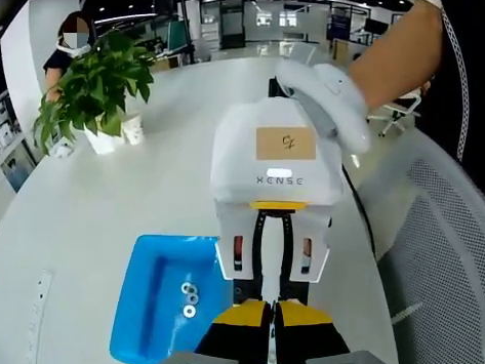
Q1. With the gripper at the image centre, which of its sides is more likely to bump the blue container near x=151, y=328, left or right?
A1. left

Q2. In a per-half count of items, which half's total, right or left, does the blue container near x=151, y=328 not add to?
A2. right

